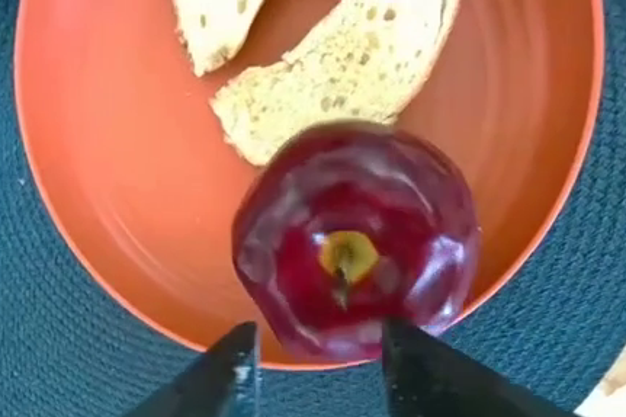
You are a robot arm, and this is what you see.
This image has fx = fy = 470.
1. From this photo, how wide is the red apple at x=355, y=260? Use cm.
6.3 cm
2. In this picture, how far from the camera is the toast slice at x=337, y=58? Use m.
0.159 m
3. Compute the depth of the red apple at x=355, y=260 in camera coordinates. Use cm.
11.3 cm
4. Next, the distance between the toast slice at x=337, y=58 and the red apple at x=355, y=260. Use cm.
8.2 cm
